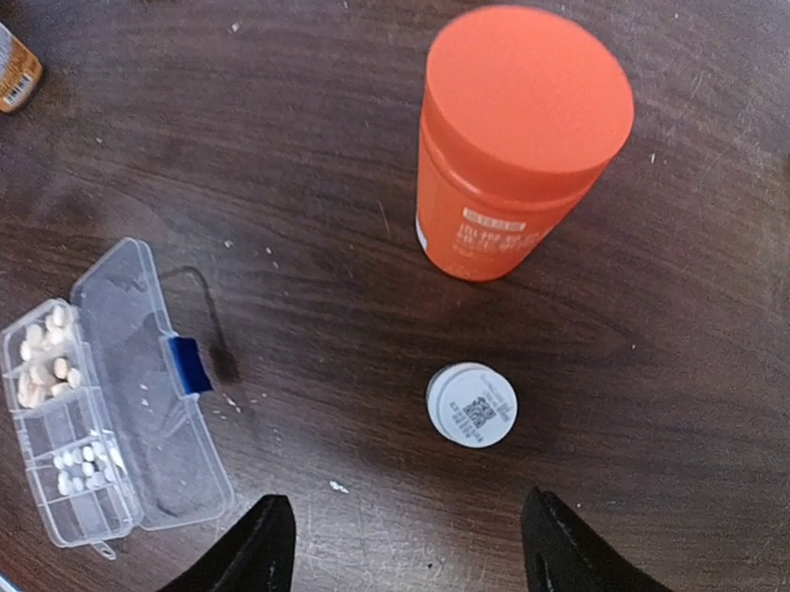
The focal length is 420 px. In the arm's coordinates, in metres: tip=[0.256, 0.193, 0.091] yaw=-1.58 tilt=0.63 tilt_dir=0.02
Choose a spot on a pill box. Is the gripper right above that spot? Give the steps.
Pill box: pixel (130, 422)
Spot straight below the gripper: (412, 460)
Gap right in the image ≈ -0.142 m
Gap up in the image ≈ 0.010 m
Image right, in the arm's axes = (cos(yaw), sin(yaw)) = (cos(-1.58), sin(-1.58)) = (-0.009, -1.000)
Image up, in the arm's axes = (-sin(yaw), cos(yaw)) = (1.000, -0.009)
Move = gap right · image right + gap up · image up = -0.142 · (-0.009, -1.000) + 0.010 · (1.000, -0.009) = (0.011, 0.142) m
Target = tip + move = (0.256, 0.193) + (0.011, 0.142) = (0.267, 0.335) m
Length of the move = √(0.011² + 0.142²) = 0.142 m
Lined up (within 0.02 m)? 0.142 ≥ 0.02, so no
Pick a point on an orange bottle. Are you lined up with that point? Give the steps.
Orange bottle: pixel (527, 105)
Spot straight below the gripper: (412, 460)
Gap right in the image ≈ 0.029 m
Gap up in the image ≈ 0.091 m
Image right, in the arm's axes = (cos(yaw), sin(yaw)) = (cos(-1.58), sin(-1.58)) = (-0.009, -1.000)
Image up, in the arm's axes = (-sin(yaw), cos(yaw)) = (1.000, -0.009)
Move = gap right · image right + gap up · image up = 0.029 · (-0.009, -1.000) + 0.091 · (1.000, -0.009) = (0.091, -0.030) m
Target = tip + move = (0.256, 0.193) + (0.091, -0.030) = (0.347, 0.163) m
Length of the move = √(0.091² + (-0.030)²) = 0.096 m
Lined up (within 0.02 m)? 0.096 ≥ 0.02, so no
